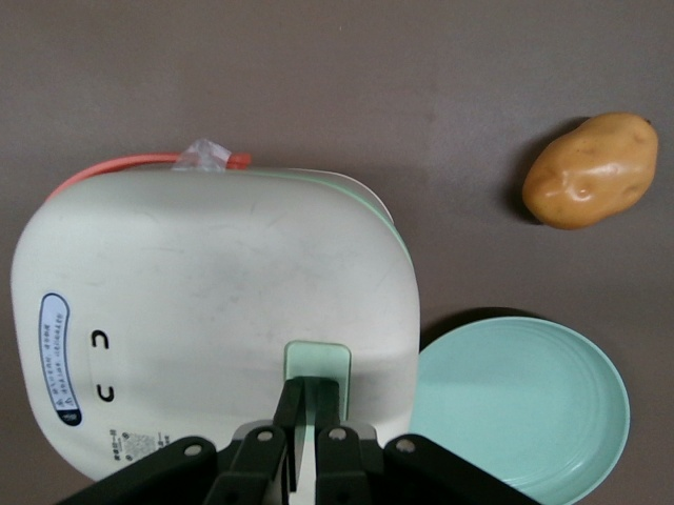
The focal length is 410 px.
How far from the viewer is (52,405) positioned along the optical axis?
18.1cm

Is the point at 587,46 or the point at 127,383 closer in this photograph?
the point at 127,383

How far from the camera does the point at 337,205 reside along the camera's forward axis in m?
0.162

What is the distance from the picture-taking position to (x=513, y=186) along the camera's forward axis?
1.051ft

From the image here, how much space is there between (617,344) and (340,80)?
31.8 centimetres

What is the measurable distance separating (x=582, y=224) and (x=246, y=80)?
0.273 m

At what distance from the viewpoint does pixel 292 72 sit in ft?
1.040

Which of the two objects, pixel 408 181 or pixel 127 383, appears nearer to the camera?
pixel 127 383

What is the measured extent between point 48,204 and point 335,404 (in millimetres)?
145

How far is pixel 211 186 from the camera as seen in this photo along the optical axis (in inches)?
6.47

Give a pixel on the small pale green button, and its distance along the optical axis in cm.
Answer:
(318,363), 16.2 cm

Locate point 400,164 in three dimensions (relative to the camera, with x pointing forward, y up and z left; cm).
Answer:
(32.5, 7.1, -4.7)

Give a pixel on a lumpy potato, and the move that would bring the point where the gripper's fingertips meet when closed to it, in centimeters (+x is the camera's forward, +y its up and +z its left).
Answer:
[589,170], offset (10.7, 10.7, -17.1)

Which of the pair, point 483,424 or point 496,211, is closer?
point 496,211

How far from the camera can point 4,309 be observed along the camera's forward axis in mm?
386

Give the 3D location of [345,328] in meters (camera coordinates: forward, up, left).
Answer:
(0.160, -0.030, -0.002)

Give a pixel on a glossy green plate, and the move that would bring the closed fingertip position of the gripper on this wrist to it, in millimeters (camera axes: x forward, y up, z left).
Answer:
(526, 406), offset (201, -82, -172)

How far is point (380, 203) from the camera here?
0.305 metres

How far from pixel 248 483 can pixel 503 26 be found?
0.333 meters

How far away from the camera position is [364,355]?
16.3cm
